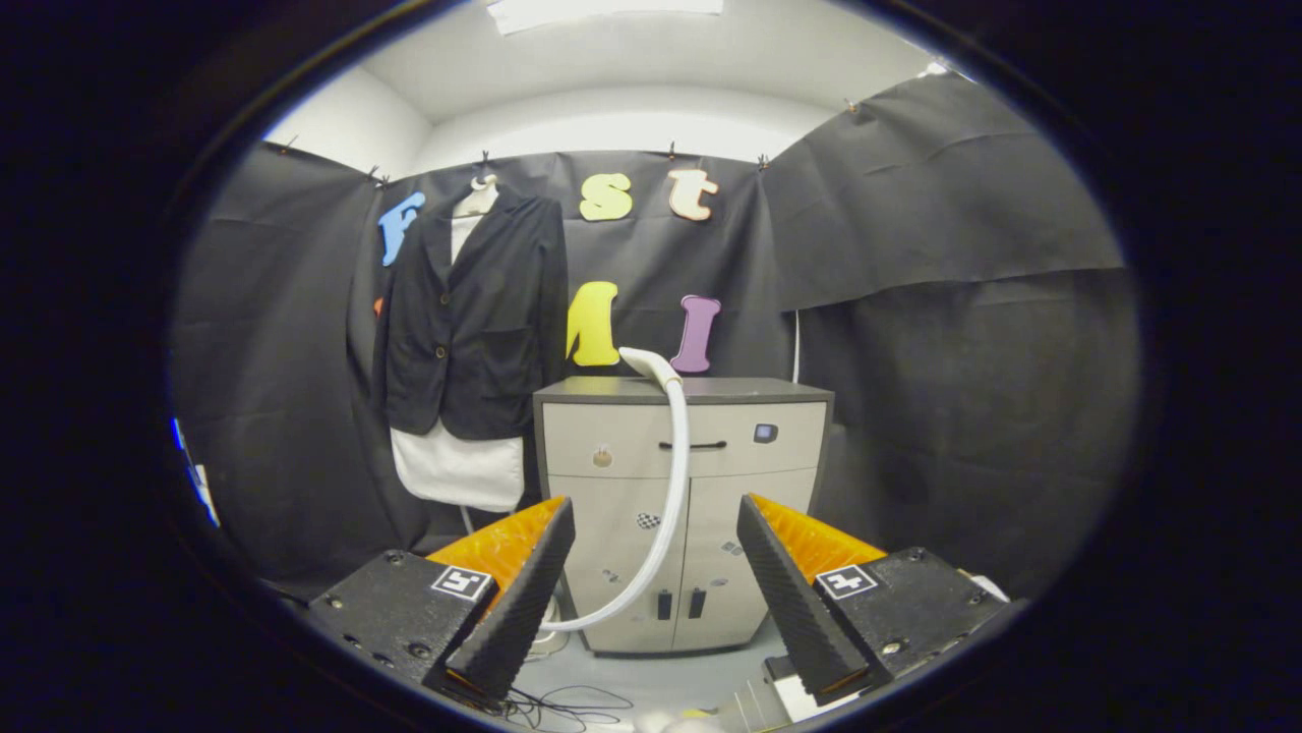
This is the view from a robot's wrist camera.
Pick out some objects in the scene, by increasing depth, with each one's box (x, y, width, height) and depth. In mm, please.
1. beige cabinet: [535, 377, 296, 277], 532 mm
2. white garment: [391, 216, 133, 296], 538 mm
3. black blazer: [372, 184, 197, 256], 561 mm
4. yellow foam letter: [567, 281, 53, 85], 998 mm
5. yellow foam letter: [579, 173, 54, 48], 1016 mm
6. purple foam letter: [670, 295, 51, 78], 1127 mm

